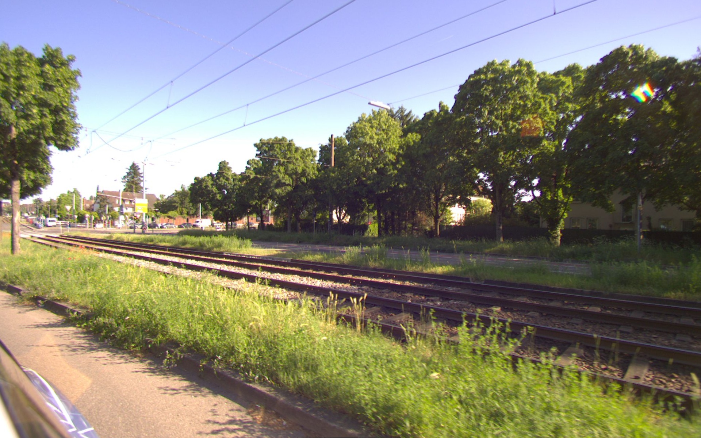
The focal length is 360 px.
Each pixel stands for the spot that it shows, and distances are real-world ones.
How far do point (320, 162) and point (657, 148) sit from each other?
130 feet

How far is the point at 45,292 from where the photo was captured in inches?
274

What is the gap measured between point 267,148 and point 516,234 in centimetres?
2956

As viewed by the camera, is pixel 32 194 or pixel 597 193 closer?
pixel 597 193

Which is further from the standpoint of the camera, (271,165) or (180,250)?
(271,165)

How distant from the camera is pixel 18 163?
16.2 m

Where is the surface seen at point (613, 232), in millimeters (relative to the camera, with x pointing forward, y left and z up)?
(31444, -23203, -1218)

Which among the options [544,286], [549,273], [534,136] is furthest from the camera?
[534,136]

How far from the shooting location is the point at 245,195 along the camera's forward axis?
52.0 m

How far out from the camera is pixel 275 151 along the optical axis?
1678 inches

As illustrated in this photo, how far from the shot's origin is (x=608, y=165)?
2168 cm

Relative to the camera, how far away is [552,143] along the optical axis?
2442 cm

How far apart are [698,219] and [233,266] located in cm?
3877

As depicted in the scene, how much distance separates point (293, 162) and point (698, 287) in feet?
126

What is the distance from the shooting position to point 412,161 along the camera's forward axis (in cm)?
3420

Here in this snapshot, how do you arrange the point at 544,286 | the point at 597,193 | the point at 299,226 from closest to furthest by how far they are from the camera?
the point at 544,286, the point at 597,193, the point at 299,226

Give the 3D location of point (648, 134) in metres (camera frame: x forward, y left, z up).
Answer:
(16.90, -14.10, 3.76)

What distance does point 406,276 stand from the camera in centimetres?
1046

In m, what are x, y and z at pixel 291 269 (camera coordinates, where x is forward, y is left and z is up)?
(13.61, 2.00, -1.90)

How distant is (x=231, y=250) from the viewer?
1966cm

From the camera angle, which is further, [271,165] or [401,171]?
[271,165]

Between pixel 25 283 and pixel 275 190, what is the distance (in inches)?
1314

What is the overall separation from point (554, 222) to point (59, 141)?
114ft
